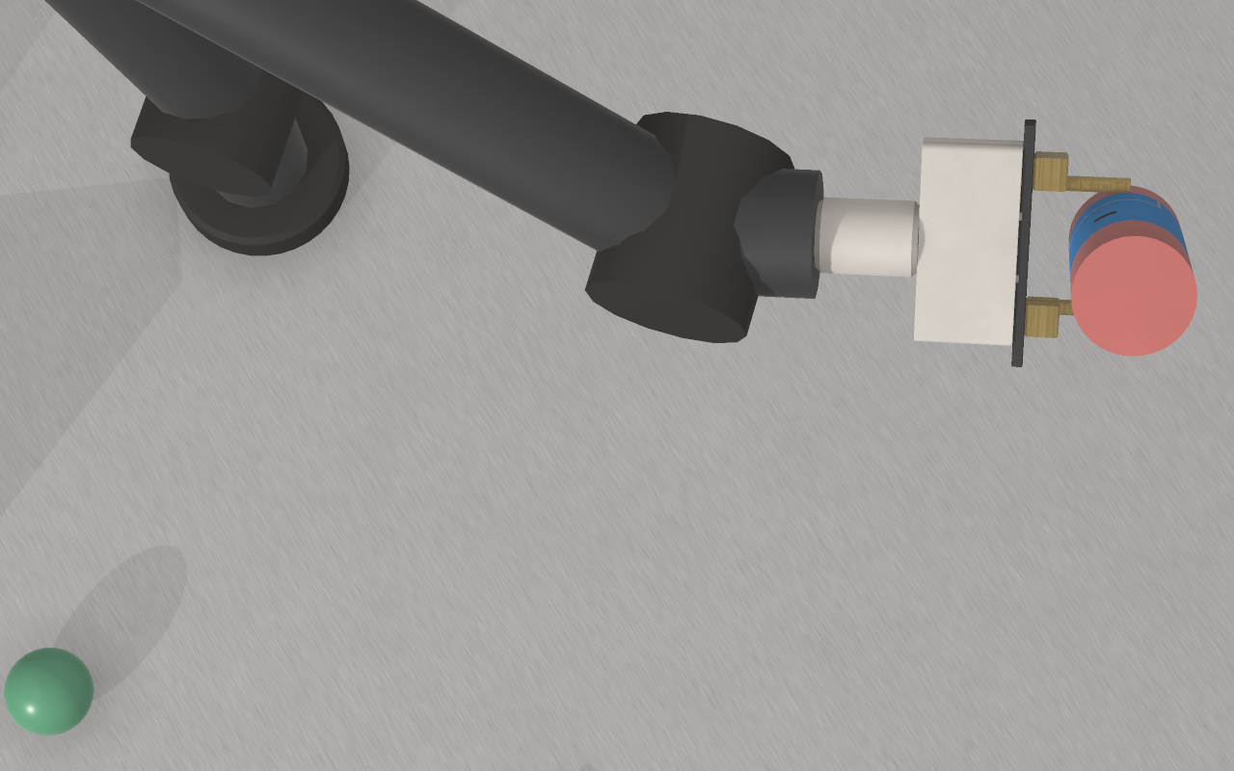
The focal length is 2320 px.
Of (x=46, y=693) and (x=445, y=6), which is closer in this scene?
(x=46, y=693)

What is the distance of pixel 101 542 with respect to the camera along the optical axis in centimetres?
154.9

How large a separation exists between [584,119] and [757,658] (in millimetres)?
462

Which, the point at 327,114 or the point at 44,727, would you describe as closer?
the point at 44,727

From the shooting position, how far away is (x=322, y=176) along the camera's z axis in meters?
1.568

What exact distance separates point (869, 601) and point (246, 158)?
503mm

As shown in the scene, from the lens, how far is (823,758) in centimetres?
152.1

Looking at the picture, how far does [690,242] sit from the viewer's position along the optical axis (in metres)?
1.227

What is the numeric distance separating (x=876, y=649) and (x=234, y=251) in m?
0.511

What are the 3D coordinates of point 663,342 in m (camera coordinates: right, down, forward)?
(0.032, -0.029, 1.581)

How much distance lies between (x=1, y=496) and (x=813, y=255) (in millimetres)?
622

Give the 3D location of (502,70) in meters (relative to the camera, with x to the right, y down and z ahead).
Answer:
(-0.059, -0.164, 1.205)

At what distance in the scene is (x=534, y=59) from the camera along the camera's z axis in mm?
1624

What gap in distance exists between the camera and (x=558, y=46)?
162.7 cm

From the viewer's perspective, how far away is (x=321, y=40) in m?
1.168

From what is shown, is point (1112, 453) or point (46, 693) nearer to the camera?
point (46, 693)

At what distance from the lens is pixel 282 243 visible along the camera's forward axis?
5.146 ft
